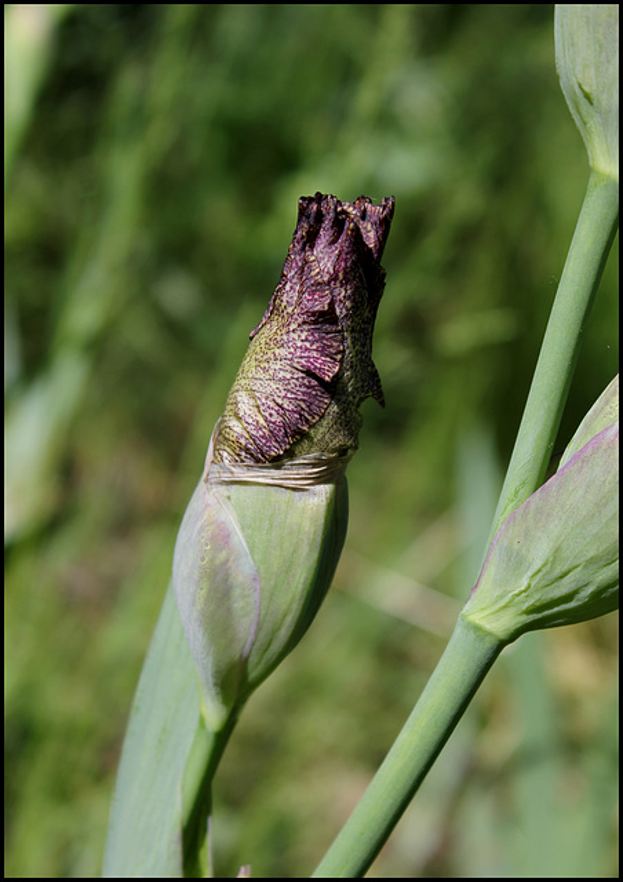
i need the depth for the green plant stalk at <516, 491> approx. 0.171 m
